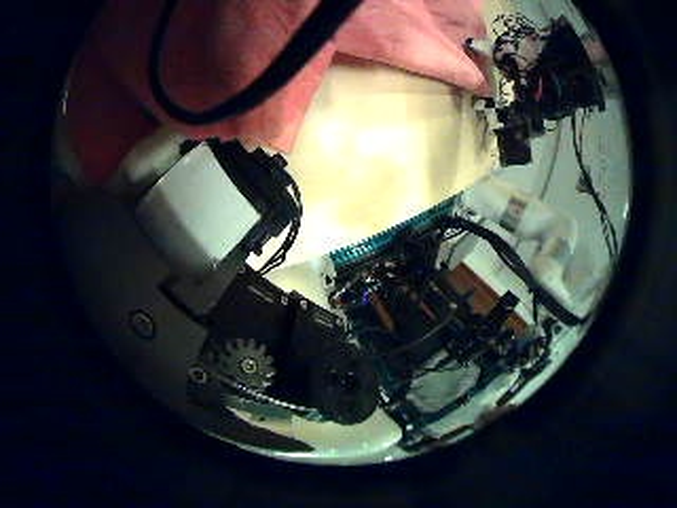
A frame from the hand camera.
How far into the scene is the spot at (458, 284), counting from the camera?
1002 millimetres

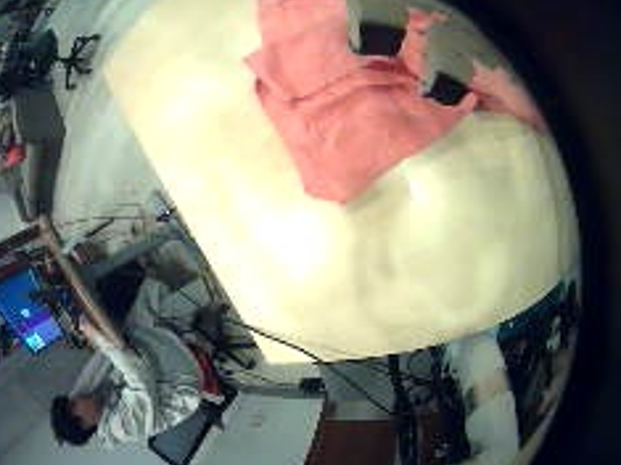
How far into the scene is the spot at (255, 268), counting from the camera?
306 millimetres

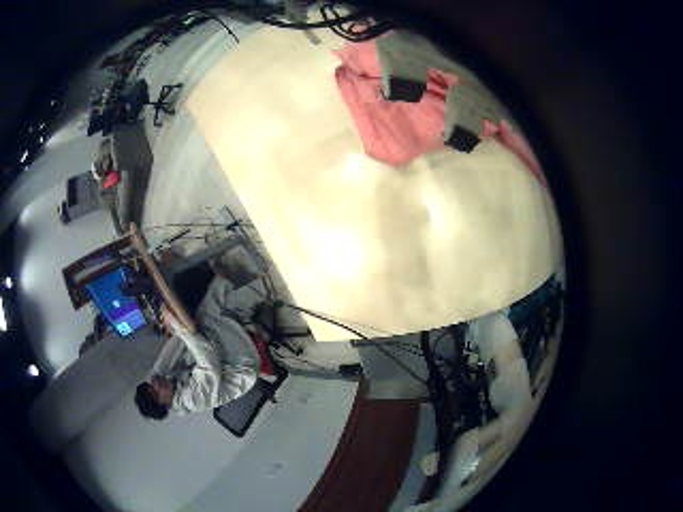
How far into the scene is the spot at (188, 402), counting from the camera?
672 millimetres

